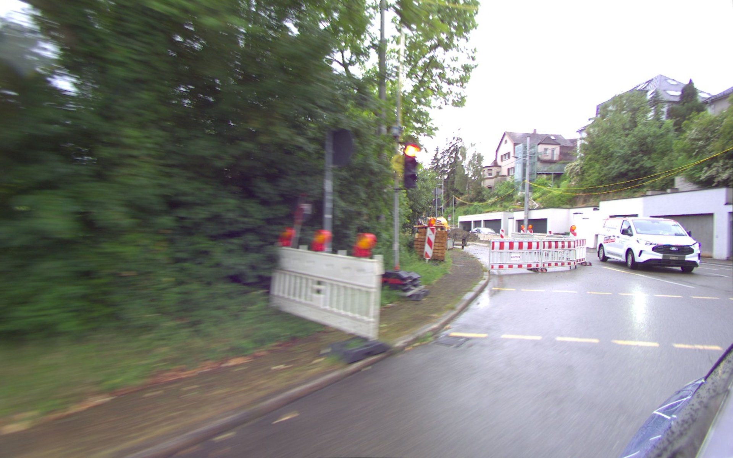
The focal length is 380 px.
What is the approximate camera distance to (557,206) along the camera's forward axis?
34313mm

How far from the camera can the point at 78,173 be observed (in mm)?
4263

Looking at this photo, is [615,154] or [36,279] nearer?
[36,279]

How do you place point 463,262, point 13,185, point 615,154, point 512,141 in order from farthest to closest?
1. point 512,141
2. point 615,154
3. point 463,262
4. point 13,185

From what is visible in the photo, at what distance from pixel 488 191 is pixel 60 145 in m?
63.2

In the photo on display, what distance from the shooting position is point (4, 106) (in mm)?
3761

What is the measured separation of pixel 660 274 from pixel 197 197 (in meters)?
14.0

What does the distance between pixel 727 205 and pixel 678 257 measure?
9565mm

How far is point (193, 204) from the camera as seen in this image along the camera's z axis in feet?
16.1

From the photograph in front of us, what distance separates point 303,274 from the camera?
5489mm

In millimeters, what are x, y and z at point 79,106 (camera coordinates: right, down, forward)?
(-3391, -1363, 4556)

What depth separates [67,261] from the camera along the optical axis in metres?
3.93

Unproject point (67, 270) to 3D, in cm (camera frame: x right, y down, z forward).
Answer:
(-297, 45, 383)

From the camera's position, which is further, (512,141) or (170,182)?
(512,141)

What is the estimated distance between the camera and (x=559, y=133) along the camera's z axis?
2660 inches

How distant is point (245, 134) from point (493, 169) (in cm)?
7023

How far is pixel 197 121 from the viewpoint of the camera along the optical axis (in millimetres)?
5360

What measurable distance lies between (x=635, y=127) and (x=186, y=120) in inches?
1892

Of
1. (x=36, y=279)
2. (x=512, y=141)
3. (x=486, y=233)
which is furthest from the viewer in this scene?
(x=512, y=141)

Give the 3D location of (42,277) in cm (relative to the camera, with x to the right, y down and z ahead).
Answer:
(-312, 50, 371)

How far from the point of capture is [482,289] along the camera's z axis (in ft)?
28.5

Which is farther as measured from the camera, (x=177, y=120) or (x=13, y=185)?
(x=177, y=120)

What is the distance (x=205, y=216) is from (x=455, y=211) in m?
63.1
